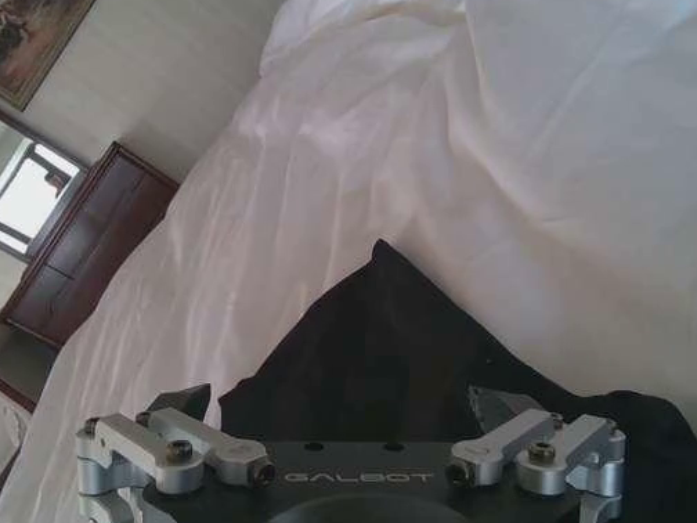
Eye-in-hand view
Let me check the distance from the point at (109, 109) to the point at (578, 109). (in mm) 3347
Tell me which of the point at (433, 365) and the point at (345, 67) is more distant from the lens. point at (345, 67)
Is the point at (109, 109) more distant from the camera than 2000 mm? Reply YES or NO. YES.
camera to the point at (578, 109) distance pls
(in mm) 303
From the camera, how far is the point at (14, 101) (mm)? 2965
